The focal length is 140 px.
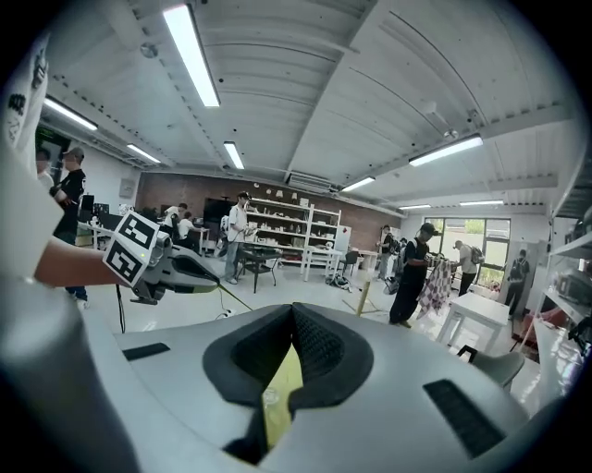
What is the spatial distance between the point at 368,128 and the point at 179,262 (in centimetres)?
267.2

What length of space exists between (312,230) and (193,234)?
3686mm

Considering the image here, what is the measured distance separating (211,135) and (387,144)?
345.9 cm

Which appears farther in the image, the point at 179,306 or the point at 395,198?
the point at 395,198

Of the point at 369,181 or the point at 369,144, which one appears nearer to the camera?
the point at 369,144

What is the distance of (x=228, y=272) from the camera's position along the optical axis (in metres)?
2.505

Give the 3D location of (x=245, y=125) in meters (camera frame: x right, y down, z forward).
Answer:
(-0.882, -1.953, 2.064)

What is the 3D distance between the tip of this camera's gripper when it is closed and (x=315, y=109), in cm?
207.9

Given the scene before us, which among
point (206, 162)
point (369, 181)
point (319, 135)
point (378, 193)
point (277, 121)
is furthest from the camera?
point (378, 193)

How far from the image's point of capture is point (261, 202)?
13.743 ft

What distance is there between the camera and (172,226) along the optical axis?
2.933m

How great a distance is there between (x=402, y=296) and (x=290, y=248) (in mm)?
3244

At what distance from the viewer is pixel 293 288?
2.696 meters

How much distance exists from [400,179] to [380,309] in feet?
10.396

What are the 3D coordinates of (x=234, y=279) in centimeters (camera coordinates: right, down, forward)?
(-114.4, 86.6, 246.8)

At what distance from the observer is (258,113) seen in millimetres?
1758

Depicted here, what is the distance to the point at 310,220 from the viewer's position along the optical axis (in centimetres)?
415.3

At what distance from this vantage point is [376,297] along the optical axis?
2625 mm

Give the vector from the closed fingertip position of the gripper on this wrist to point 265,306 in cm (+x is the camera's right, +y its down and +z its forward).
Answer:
(-43.4, 102.0, 180.9)

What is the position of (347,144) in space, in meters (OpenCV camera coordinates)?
(0.994, -1.696, 2.301)

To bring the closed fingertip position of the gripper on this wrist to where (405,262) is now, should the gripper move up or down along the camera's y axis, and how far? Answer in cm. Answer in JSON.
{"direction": "down", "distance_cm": 35.7}

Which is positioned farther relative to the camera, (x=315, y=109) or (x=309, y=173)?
(x=309, y=173)

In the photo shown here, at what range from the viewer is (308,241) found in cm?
417.9

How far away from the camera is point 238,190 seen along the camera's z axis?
4215 mm

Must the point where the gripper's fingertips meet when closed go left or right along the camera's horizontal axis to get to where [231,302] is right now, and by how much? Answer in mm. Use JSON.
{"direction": "left", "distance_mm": 910}

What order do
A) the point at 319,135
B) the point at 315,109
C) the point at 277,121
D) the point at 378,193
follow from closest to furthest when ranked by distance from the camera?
the point at 315,109 < the point at 277,121 < the point at 319,135 < the point at 378,193

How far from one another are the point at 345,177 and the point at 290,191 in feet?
5.832
